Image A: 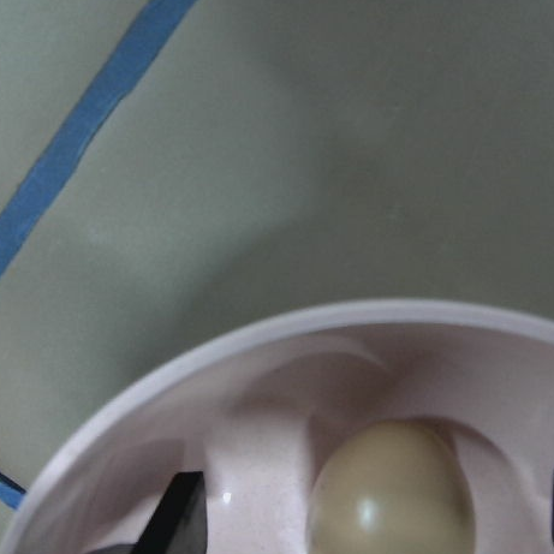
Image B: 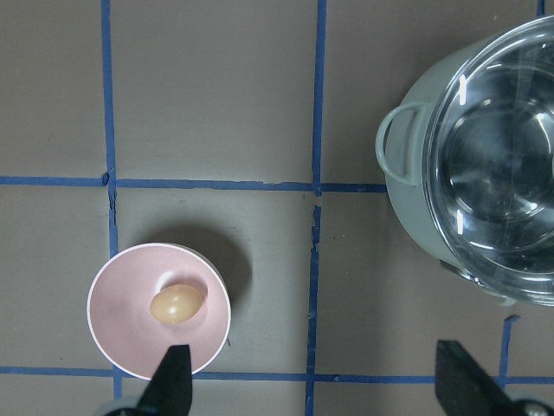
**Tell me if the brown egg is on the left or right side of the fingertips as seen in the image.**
left

